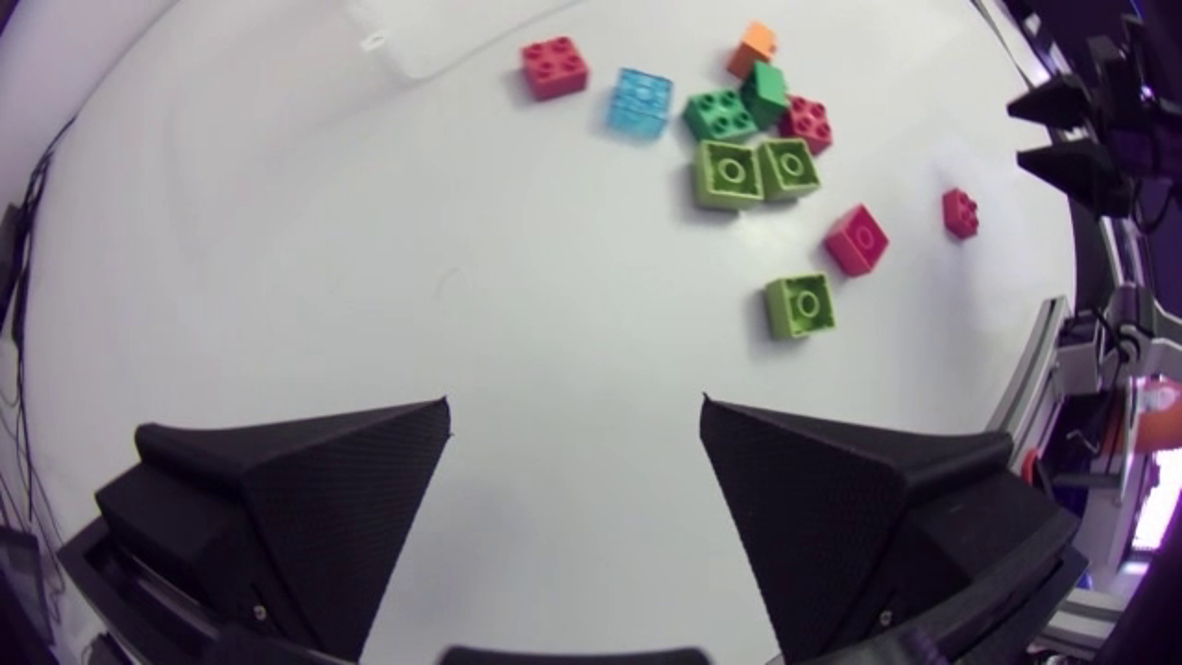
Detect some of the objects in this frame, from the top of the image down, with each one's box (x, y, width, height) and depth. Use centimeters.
orange toy brick: [728, 22, 48, 57]; 21.2 cm
red toy brick: [521, 37, 68, 65]; 20.7 cm
lime green toy brick: [739, 61, 50, 68]; 20.5 cm
translucent blue toy brick: [608, 68, 64, 71]; 21.0 cm
lime green toy brick: [683, 91, 74, 51]; 21.2 cm
red toy brick: [779, 94, 54, 61]; 21.7 cm
lime green toy brick: [755, 139, 65, 61]; 21.8 cm
lime green toy brick: [694, 140, 69, 69]; 21.4 cm
red toy brick: [824, 205, 64, 72]; 20.8 cm
lime green toy brick: [765, 273, 70, 67]; 19.6 cm

